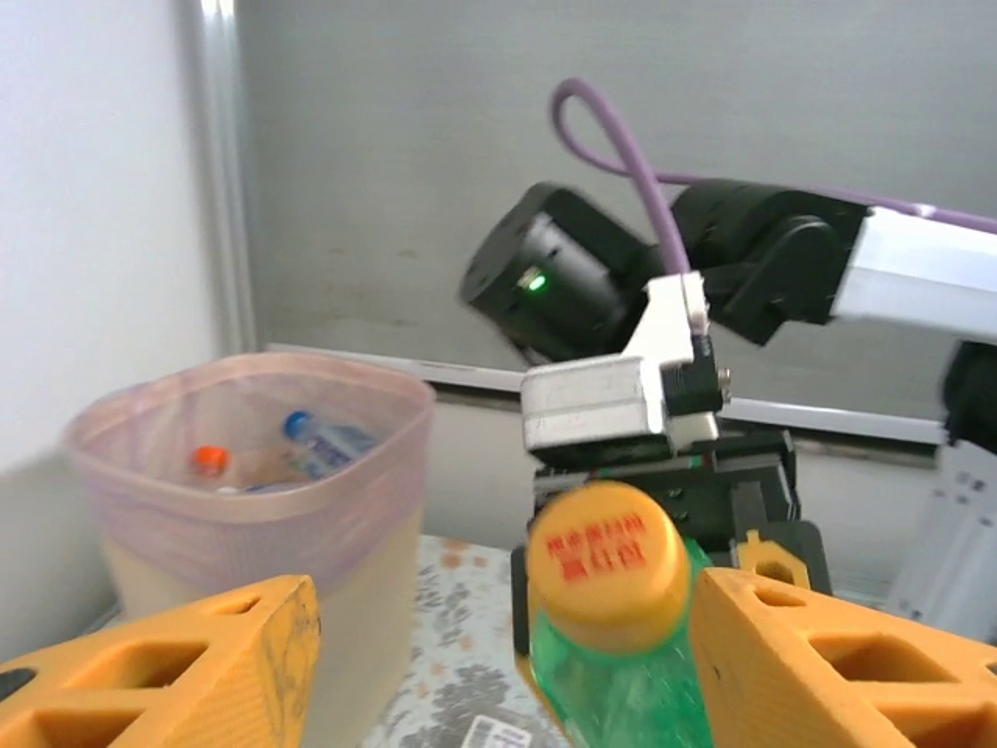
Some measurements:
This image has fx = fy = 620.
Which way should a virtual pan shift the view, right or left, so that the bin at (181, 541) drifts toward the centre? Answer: Left
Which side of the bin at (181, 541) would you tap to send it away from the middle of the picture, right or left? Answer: Right
